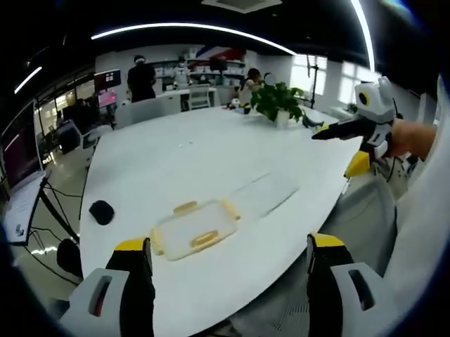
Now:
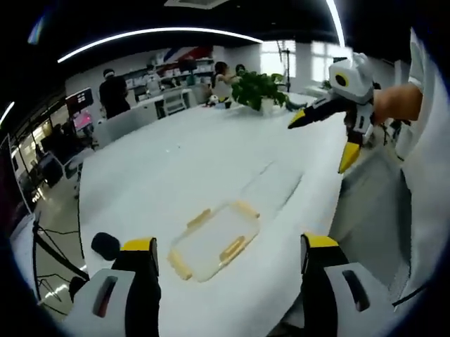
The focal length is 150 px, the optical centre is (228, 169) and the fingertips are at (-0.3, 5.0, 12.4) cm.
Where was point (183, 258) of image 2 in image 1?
[162, 238]
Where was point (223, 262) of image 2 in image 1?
[193, 249]
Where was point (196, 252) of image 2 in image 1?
[174, 235]
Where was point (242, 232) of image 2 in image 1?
[219, 228]
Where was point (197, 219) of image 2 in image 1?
[182, 207]
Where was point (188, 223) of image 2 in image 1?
[174, 209]
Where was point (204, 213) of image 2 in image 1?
[190, 204]
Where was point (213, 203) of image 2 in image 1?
[203, 198]
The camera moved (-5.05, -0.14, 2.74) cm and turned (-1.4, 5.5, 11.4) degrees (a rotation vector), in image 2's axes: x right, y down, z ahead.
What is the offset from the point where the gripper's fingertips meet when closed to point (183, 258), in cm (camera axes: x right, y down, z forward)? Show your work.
Match in image 1: (162, 238)
Lens distortion: too large to triangulate
Estimated depth ~ 24.1 cm
Right of the camera ~ -8.6 cm
Down from the camera ~ 17.3 cm
Offset = (right, down, depth) - fingertips = (-8.6, 17.3, 24.1) - (-0.3, 5.0, 12.4) = (-8.3, 12.3, 11.7) cm
If I closed now, would that point be between the fingertips? no
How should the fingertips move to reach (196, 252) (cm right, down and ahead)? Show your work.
Match in image 1: (174, 235)
Lens distortion: large, but it mostly cancels out here
Corrected for the turn = (174, 235) rotated by (1.4, -5.5, -11.4) degrees = (172, 244)
Parallax in x = 172 - 196 = -24 px
Pixels from centre = 172 - 228 = -56 px
Depth = (focal length * move right - pixels from centre * move ahead) / parallax = (150 * (-5.05) - (-56) * 2.74) / (-24) = (-757.5 - (-153.44)) / (-24) = -604.06 / (-24) = 25.2 cm
Right of the camera ~ -6.2 cm
Down from the camera ~ 16.2 cm
Offset = (right, down, depth) - fingertips = (-6.2, 16.2, 25.2) - (-0.3, 5.0, 12.4) = (-5.9, 11.2, 12.8) cm
If I closed now, would that point be between the fingertips? no
